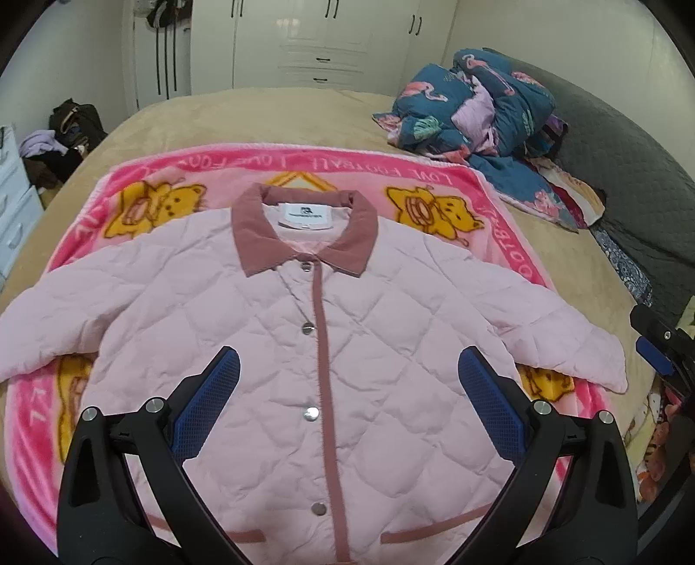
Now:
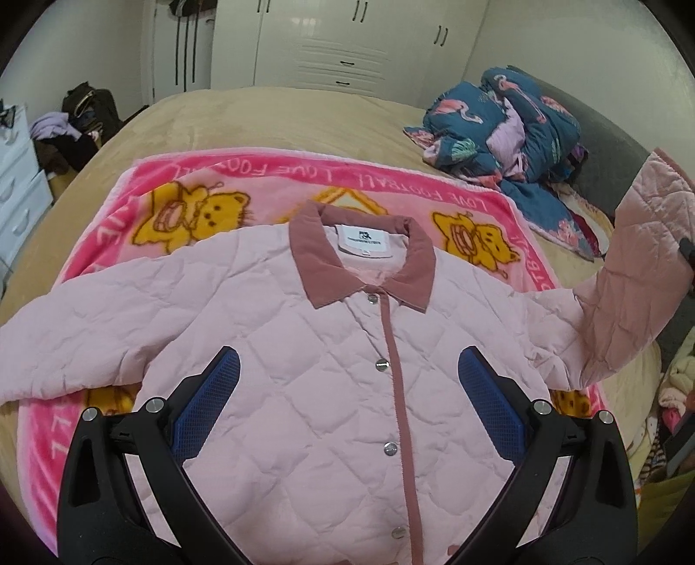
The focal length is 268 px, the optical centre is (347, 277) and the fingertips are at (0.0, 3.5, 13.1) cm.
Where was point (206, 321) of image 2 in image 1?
[152, 293]
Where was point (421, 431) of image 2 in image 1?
[346, 397]
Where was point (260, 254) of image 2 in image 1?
[204, 233]
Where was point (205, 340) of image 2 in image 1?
[150, 308]
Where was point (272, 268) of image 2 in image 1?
[213, 244]
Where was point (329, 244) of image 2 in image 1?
[265, 219]
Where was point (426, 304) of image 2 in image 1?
[362, 269]
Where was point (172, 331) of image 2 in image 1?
[123, 302]
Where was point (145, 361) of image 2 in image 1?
[102, 329]
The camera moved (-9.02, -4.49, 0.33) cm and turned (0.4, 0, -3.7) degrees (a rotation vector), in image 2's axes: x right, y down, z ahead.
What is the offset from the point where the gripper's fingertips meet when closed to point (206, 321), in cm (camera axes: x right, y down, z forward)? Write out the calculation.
Match in image 1: (152, 293)
Lens distortion: too large to triangulate
Estimated depth ≈ 27.5 cm
Right of the camera ≈ -16.2 cm
Down from the camera ≈ 5.2 cm
Offset = (right, down, depth) − fingertips = (-16.2, 5.2, 27.5) − (0.0, 3.5, 13.1) = (-16.2, 1.7, 14.4) cm
Between the fingers? no
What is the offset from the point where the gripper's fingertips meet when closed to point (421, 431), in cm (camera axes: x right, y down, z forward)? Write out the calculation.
Match in image 1: (346, 397)
Lens distortion: too large to triangulate
Estimated depth ≈ 25.2 cm
Right of the camera ≈ 8.2 cm
Down from the camera ≈ 17.1 cm
Offset = (right, down, depth) − fingertips = (8.2, 17.1, 25.2) − (0.0, 3.5, 13.1) = (8.2, 13.6, 12.1) cm
Between the fingers? no
